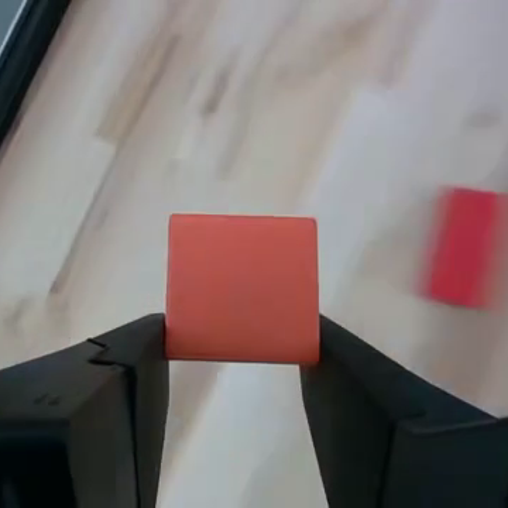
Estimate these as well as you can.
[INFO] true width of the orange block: 2.9 cm
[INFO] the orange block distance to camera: 8.8 cm
